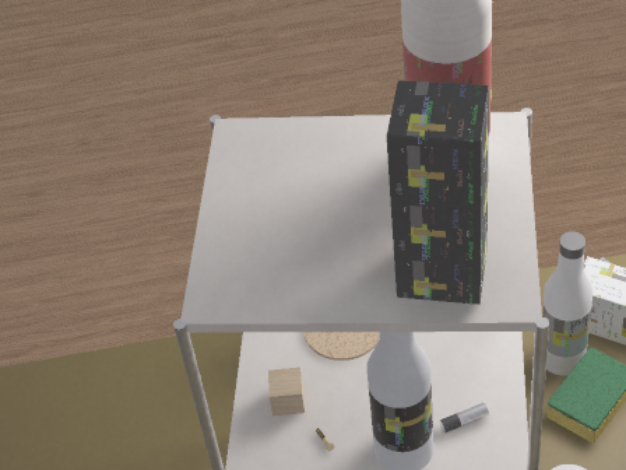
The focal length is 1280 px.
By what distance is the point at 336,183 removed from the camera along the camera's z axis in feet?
3.907

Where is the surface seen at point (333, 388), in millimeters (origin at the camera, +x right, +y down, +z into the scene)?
(21, 162, 1360)

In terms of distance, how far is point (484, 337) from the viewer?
138.7 centimetres

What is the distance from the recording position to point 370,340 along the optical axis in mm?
1393

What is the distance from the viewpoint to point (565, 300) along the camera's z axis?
5.165ft

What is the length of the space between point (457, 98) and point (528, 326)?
0.215 metres

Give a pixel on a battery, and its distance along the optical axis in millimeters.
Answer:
(464, 417), 1305 millimeters

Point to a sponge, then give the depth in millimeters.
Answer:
[591,395], 1617 millimeters

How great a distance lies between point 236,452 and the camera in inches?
51.86

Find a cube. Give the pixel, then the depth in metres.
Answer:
(285, 390), 1.322 metres

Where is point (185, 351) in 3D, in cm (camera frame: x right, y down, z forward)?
(-11.1, 10.1, 111.4)

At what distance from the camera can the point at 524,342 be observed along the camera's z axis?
5.652ft

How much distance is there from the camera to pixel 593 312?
1689mm

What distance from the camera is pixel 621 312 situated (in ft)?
5.453
